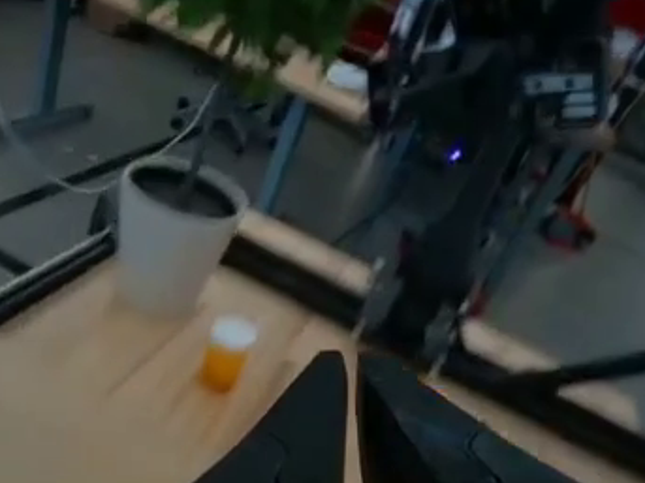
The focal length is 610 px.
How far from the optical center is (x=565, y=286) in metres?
3.520

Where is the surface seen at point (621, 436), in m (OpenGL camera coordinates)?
(0.394, -0.258, -0.798)

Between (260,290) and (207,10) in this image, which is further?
(260,290)

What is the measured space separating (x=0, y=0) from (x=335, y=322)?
4.666m

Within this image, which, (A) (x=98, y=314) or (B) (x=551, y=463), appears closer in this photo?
(A) (x=98, y=314)

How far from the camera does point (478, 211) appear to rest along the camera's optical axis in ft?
2.250

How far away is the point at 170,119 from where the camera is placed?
3.724 m

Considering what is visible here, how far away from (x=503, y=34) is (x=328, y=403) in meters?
0.423

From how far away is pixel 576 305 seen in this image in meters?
3.325

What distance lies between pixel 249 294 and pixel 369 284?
0.669ft

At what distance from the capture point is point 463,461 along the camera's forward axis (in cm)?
6.6

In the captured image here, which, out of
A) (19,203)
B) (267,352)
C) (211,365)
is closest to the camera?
(211,365)

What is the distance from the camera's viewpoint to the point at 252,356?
67.7cm

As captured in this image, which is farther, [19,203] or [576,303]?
[576,303]

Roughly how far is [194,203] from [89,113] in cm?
296.8

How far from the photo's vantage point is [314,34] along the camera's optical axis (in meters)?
0.508

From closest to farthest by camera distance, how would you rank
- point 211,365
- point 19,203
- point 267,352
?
point 211,365, point 267,352, point 19,203

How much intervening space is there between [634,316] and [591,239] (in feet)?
3.432

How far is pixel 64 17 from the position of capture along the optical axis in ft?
9.748

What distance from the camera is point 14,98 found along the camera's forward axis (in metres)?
3.112

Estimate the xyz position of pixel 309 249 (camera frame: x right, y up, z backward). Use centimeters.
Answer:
(-2.1, -1.3, -95.7)

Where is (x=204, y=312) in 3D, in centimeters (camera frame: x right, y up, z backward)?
(-14.0, -8.5, -71.1)

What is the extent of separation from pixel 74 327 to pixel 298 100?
199.0cm
